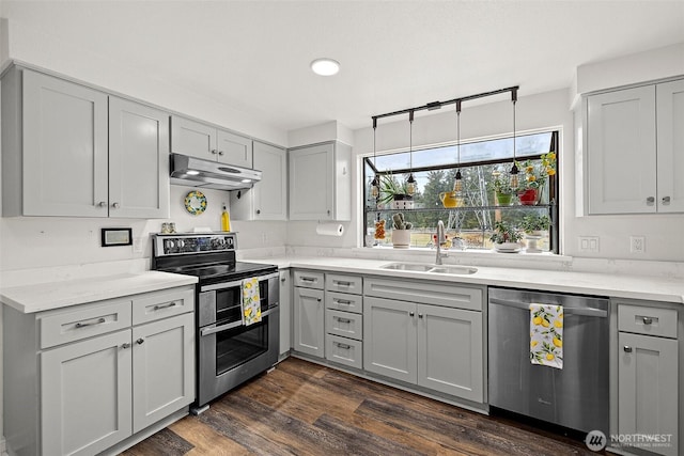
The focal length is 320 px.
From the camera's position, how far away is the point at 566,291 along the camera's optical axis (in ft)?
6.17

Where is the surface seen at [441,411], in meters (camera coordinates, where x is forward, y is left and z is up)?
(2.20, -0.70, -1.28)

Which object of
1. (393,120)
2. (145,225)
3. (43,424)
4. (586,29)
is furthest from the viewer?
(393,120)

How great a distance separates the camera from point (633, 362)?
5.69ft

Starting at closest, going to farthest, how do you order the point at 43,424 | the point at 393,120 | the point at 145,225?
the point at 43,424 < the point at 145,225 < the point at 393,120

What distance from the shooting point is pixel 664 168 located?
1938 millimetres

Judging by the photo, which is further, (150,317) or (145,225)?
(145,225)

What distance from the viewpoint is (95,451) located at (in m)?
1.66

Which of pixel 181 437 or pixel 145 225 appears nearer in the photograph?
pixel 181 437

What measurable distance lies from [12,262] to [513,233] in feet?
11.8

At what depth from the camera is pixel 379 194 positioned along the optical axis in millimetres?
3490

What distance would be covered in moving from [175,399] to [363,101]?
8.78 ft

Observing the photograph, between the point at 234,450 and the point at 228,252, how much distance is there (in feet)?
5.59

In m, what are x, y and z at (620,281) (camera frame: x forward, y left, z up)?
(2.02, -1.78, -0.34)

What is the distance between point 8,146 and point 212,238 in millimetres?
1457

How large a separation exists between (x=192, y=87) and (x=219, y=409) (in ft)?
7.89

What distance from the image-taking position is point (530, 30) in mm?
1768

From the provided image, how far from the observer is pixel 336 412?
7.17ft

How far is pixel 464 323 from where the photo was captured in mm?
2213

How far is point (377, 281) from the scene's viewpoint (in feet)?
8.43

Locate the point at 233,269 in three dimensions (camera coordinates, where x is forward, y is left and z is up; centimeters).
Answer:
(257, 88, -34)

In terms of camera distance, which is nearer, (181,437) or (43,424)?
(43,424)

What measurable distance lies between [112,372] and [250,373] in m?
1.02
